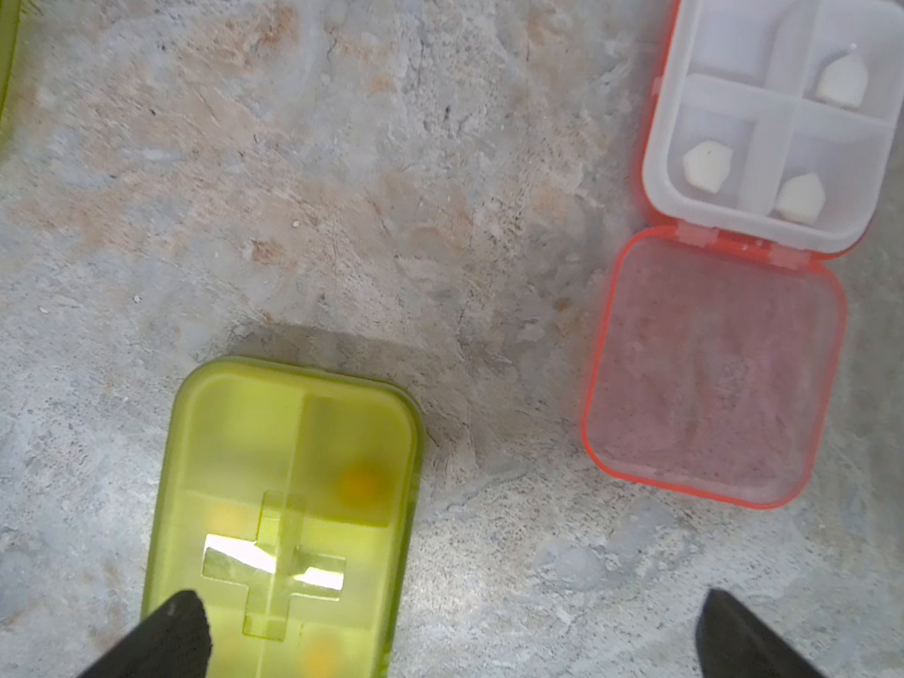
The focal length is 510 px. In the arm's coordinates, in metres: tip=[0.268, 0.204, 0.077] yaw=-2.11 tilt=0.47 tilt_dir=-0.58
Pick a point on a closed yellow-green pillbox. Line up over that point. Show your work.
Closed yellow-green pillbox: at (282, 550)
Spot straight below the gripper: (441, 495)
Gap right in the image ~ -0.044 m
Gap up in the image ~ -0.008 m
Image right, in the arm's axes = (cos(yaw), sin(yaw)) = (cos(-2.11), sin(-2.11)) = (-0.513, -0.858)
Image up, in the arm's axes = (-sin(yaw), cos(yaw)) = (0.858, -0.513)
Move = gap right * image right + gap up * image up = -0.044 * (-0.513, -0.858) + (-0.008) * (0.858, -0.513) = (0.016, 0.042) m
Goal = tip + move = (0.268, 0.204) + (0.016, 0.042) = (0.284, 0.246) m
Length of the move = sqrt(0.016**2 + 0.042**2) = 0.045 m
Lined up before moving (within 0.02 m)? 0.045 >= 0.02, so no
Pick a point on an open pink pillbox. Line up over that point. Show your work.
Open pink pillbox: at (777, 100)
Spot straight below the gripper: (441, 495)
Gap right in the image ~ 0.096 m
Gap up in the image ~ 0.112 m
Image right, in the arm's axes = (cos(yaw), sin(yaw)) = (cos(-2.11), sin(-2.11)) = (-0.513, -0.858)
Image up, in the arm's axes = (-sin(yaw), cos(yaw)) = (0.858, -0.513)
Move = gap right * image right + gap up * image up = 0.096 * (-0.513, -0.858) + 0.112 * (0.858, -0.513) = (0.047, -0.140) m
Goal = tip + move = (0.268, 0.204) + (0.047, -0.140) = (0.315, 0.064) m
Length of the move = sqrt(0.047**2 + (-0.140)**2) = 0.148 m
Lined up before moving (within 0.02 m)? 0.148 >= 0.02, so no
